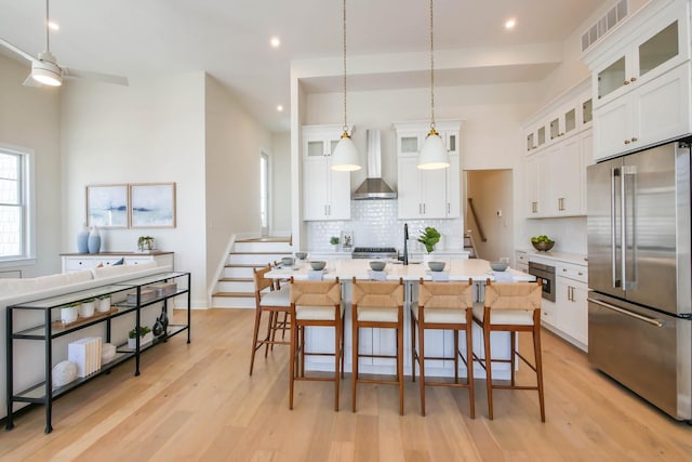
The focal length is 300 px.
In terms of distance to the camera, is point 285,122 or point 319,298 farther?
point 285,122

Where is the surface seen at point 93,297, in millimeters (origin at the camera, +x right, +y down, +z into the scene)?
(-1959, 512, 2355)

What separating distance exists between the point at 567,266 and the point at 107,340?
184 inches

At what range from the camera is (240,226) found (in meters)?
6.46

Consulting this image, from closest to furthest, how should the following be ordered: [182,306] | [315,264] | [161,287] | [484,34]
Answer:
[315,264], [161,287], [484,34], [182,306]

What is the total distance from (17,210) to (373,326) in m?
6.16

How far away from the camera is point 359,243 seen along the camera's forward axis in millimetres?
5215

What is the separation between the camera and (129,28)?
3.98m

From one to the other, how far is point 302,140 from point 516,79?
358 cm

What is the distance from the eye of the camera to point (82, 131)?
535 centimetres

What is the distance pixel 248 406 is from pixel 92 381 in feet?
4.89

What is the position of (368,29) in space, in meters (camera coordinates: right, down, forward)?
(0.29, -2.65, 4.00)

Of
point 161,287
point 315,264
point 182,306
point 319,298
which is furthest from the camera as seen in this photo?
point 182,306

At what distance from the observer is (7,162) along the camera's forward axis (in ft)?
15.5

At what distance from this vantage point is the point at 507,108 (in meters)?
5.02

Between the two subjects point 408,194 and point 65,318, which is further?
point 408,194

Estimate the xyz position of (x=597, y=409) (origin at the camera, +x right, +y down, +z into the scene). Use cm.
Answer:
(182, 129, 220)

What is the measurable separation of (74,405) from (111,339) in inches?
25.5

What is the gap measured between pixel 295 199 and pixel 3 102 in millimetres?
4588

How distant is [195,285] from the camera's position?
16.6 ft

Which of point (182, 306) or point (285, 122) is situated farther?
point (285, 122)

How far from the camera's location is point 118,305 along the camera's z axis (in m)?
2.78

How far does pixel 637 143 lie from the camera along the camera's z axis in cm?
233
